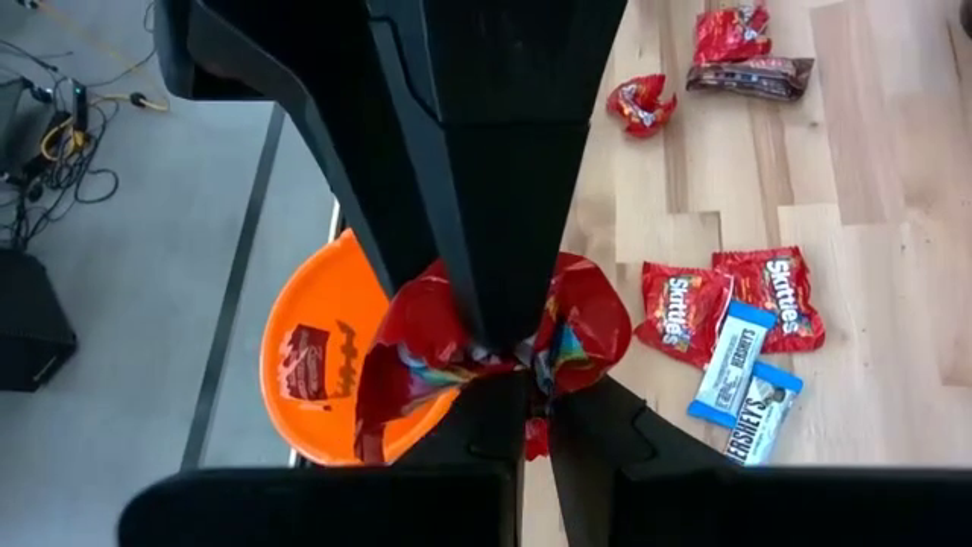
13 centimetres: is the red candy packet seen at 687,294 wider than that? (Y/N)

N

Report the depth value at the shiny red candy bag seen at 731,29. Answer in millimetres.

It's 443 millimetres away.

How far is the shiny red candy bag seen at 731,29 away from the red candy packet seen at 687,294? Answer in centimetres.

About 25.1 centimetres, straight-line.

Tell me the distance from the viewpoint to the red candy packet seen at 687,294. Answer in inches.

Close to 15.5 inches.

